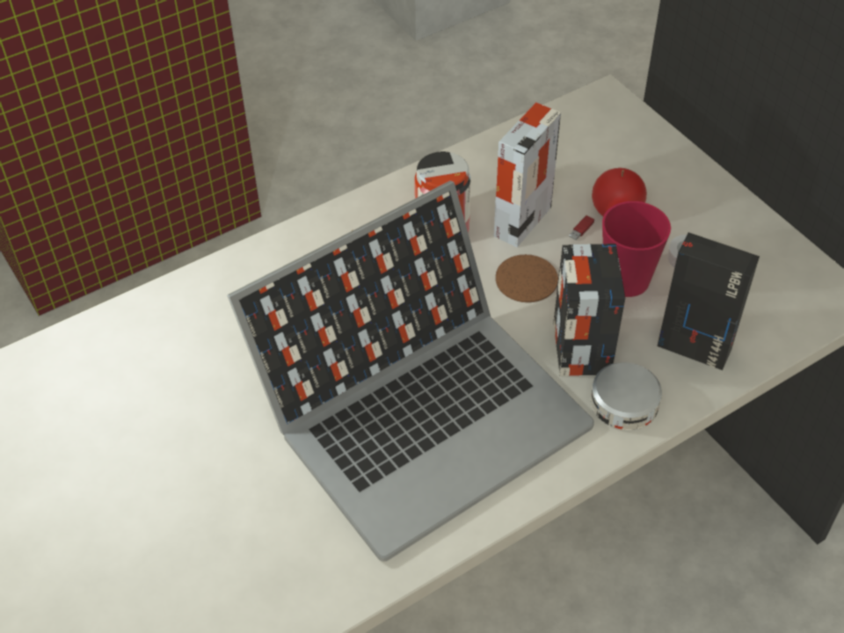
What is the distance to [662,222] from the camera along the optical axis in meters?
1.577

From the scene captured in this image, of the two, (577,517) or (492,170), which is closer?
(492,170)

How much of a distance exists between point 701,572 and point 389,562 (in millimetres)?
959

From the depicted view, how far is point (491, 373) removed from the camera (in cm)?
152.3

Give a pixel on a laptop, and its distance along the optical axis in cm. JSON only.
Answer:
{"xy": [401, 374], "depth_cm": 152.4}

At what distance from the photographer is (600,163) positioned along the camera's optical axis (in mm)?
1789

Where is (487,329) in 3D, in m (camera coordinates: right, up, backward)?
(0.085, -0.017, -1.571)

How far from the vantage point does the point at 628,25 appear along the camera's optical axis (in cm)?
317.5

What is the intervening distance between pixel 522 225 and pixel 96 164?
106.0 cm

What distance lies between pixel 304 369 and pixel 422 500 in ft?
0.701

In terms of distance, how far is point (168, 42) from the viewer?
226.6cm

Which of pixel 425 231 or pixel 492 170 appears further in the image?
pixel 492 170

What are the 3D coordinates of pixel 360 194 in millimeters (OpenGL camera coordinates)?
(-90, 177, -1752)

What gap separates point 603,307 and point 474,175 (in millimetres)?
420

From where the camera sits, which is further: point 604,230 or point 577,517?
point 577,517

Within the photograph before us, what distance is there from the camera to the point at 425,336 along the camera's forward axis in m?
1.538

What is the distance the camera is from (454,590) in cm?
212.5

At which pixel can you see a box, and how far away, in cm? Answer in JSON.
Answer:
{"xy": [588, 308], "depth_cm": 143.3}

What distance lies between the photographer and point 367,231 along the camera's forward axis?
4.754 feet
